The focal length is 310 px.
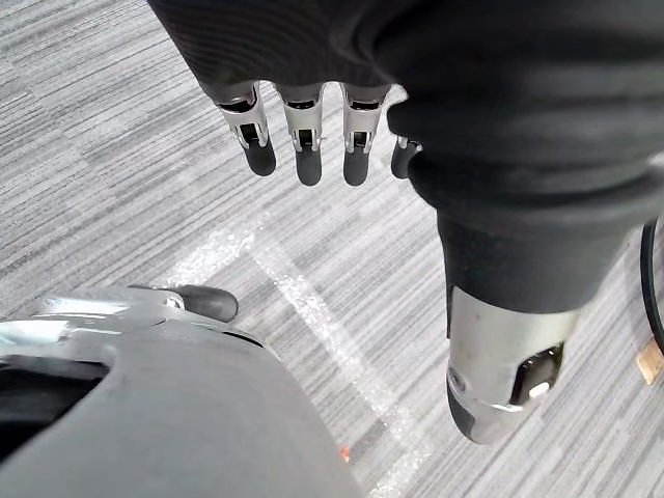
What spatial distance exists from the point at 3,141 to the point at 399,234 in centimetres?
66.8

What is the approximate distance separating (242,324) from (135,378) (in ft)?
1.27

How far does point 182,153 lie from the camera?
53.4cm

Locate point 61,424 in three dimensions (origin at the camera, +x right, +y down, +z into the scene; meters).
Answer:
(-0.110, 0.065, 0.122)

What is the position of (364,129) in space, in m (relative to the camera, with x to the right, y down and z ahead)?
(0.012, -0.066, 0.161)

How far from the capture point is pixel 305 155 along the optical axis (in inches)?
7.18

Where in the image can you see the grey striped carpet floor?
[123,123]

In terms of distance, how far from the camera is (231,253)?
1.804ft

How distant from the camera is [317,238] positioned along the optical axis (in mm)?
601

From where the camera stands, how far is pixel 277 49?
7.4 centimetres

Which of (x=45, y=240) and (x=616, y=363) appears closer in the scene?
(x=45, y=240)

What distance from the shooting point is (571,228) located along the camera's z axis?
0.181 ft

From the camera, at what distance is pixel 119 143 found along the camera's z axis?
50.9cm

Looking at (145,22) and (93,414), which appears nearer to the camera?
(93,414)

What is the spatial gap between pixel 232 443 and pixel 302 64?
148 mm

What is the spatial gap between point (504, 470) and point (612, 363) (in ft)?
1.38

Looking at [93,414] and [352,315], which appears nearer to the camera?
[93,414]

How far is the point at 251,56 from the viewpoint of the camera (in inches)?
3.10
